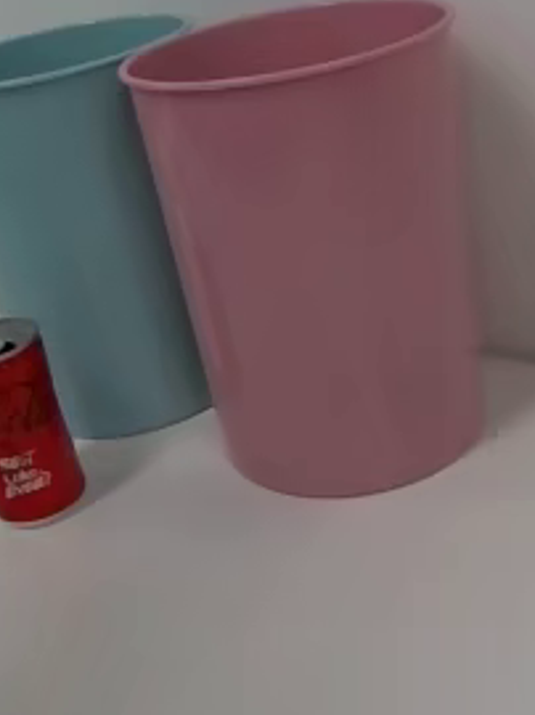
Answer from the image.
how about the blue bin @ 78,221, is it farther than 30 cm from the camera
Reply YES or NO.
YES

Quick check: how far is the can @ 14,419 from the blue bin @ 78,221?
around 11.4 cm

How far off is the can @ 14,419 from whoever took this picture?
around 53.6 cm

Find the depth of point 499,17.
around 54.1 cm

